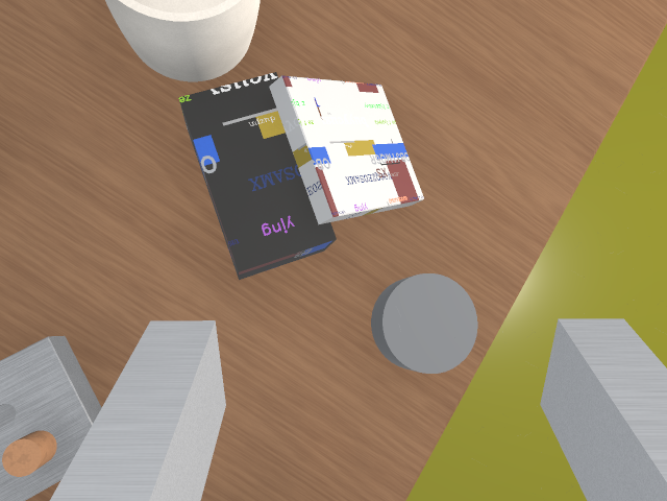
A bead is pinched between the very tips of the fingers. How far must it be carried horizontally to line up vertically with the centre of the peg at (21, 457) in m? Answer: 0.119 m.
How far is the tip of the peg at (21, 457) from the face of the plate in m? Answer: 0.018 m.
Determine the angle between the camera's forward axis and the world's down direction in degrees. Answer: 13°.
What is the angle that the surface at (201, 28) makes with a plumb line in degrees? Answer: 0°.
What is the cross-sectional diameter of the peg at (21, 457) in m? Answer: 0.014 m.
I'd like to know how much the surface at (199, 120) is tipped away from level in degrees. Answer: 0°.
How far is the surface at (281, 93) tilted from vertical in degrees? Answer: 36°.
